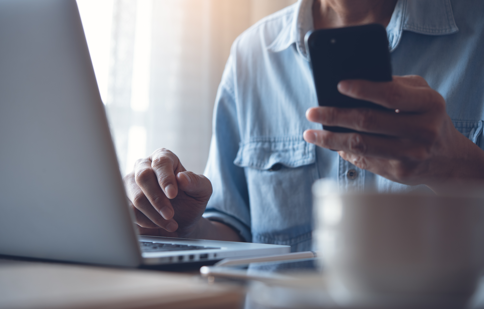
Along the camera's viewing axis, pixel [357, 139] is 500 mm out.
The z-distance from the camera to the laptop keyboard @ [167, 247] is 474 mm.
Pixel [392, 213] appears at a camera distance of 285 mm.
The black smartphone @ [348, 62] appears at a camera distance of 478 mm.
